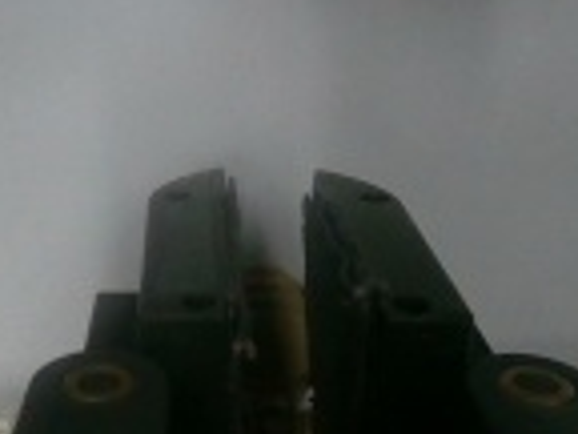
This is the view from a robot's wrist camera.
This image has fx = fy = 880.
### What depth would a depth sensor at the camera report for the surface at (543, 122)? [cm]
Roughly 12.3 centimetres from the viewpoint.

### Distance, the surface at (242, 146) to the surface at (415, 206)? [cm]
About 2.4 centimetres apart.

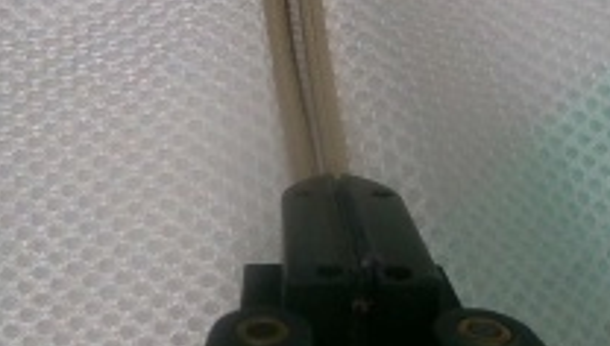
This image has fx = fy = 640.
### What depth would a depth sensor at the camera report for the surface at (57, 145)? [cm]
Roughly 13.7 centimetres from the viewpoint.

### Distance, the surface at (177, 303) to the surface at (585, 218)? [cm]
About 9.2 centimetres apart.

